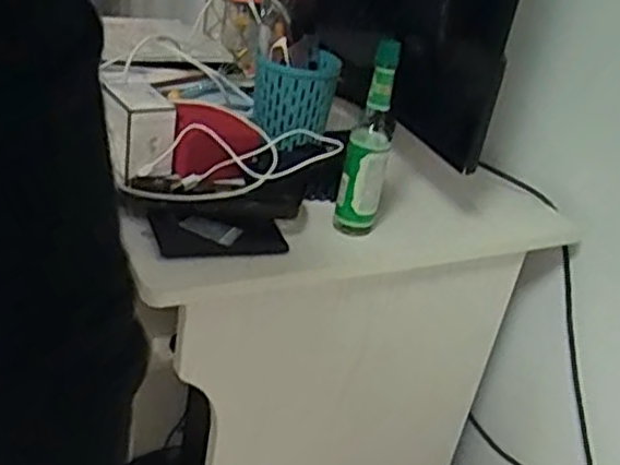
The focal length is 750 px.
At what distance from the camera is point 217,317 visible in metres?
0.673

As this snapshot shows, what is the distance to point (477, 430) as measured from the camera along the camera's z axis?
3.442 feet

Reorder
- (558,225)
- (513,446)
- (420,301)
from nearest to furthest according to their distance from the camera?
1. (420,301)
2. (558,225)
3. (513,446)

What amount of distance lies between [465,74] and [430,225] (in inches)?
7.34

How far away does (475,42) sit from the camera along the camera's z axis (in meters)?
0.855

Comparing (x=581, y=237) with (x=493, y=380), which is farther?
(x=493, y=380)

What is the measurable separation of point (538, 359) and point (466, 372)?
0.329 ft

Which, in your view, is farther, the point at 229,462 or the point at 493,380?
the point at 493,380

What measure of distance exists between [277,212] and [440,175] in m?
0.222

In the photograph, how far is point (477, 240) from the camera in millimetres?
793

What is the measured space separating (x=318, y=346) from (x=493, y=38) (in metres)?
0.384

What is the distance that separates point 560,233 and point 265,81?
0.373 m

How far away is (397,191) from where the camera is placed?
0.849 metres

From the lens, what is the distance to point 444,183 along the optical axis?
83.1 cm

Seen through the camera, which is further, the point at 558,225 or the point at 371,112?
the point at 558,225

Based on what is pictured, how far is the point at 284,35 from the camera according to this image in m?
0.797

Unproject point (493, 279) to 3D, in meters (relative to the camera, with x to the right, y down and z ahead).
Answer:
(0.195, 0.050, 0.792)

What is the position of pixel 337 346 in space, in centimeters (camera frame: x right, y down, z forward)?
(2.6, 10.8, 70.8)

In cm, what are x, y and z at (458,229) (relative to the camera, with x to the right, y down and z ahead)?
(16.1, -0.3, 80.9)

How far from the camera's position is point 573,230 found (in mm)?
817

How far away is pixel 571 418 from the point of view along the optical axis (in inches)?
35.58

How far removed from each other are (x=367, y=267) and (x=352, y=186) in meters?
0.094

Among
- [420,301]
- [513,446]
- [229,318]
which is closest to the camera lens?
[229,318]
